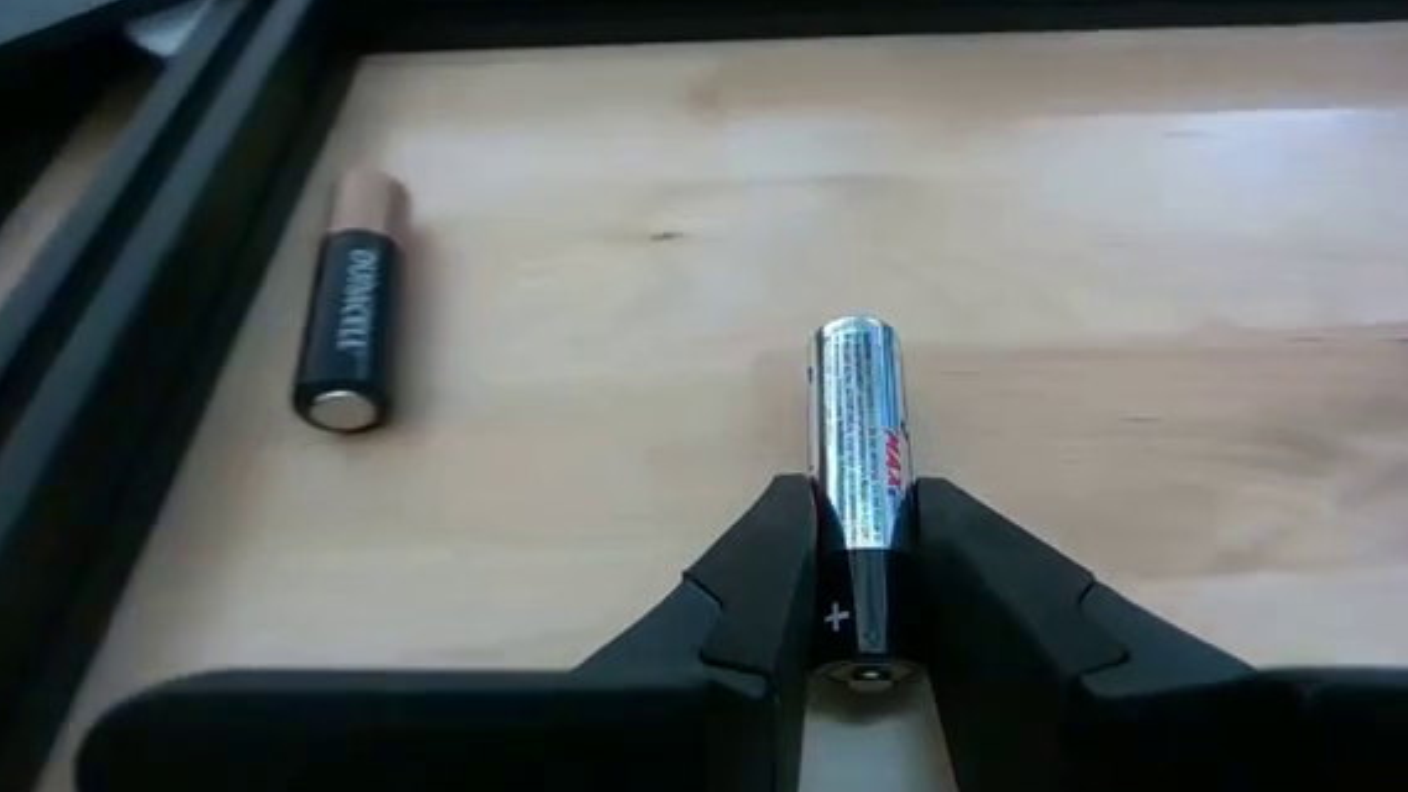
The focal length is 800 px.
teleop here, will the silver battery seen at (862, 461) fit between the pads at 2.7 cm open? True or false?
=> True
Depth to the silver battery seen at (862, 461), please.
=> Around 10.4 cm
